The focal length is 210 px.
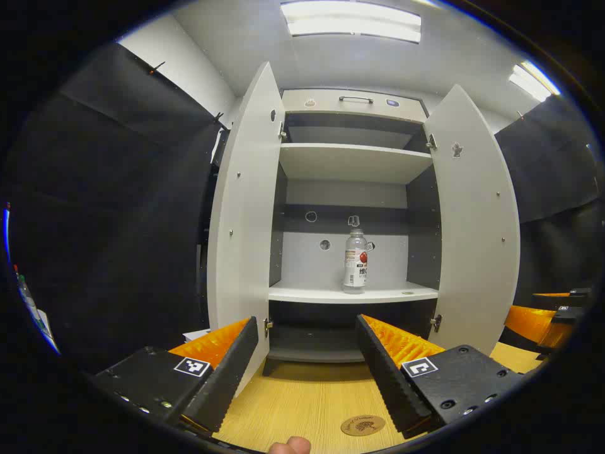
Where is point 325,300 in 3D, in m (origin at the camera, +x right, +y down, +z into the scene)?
(0.053, 0.196, 0.442)

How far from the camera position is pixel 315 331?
0.615m

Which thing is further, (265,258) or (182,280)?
(182,280)

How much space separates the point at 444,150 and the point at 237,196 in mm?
531

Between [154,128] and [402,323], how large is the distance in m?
1.418

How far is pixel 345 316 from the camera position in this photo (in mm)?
682

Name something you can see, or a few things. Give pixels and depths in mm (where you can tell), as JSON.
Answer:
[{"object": "round brown coaster", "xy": [362, 425]}, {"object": "light wooden tabletop", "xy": [309, 397]}, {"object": "tall white cabinet", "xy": [347, 104], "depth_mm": 537}]

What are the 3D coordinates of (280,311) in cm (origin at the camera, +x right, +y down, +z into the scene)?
(-8.4, 36.2, 69.5)

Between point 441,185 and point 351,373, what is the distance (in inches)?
28.48

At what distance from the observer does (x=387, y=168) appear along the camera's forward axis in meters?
0.597

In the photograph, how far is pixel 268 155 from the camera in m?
0.415

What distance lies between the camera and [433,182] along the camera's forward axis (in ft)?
1.649

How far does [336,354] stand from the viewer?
0.449 m

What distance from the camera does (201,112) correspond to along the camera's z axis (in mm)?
941

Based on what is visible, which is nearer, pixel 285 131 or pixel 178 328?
pixel 285 131

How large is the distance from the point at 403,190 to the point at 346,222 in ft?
0.935

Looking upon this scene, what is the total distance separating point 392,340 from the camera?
96mm

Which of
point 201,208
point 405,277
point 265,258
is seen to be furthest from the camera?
point 201,208
